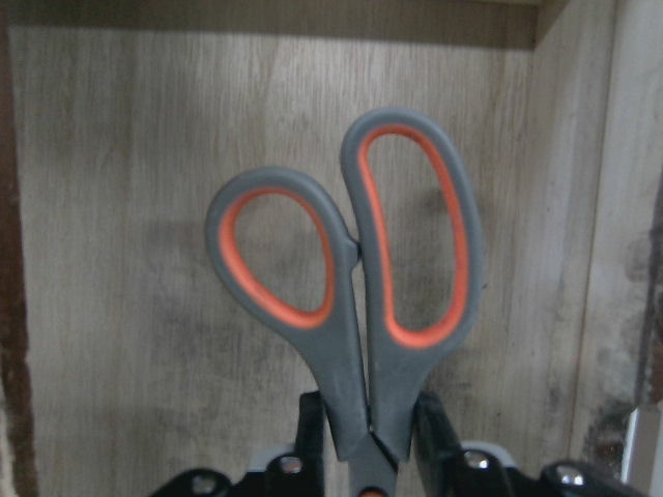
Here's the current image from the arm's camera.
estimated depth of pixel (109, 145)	18.6 cm
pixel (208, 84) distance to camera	18.4 cm
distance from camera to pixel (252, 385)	19.6 cm
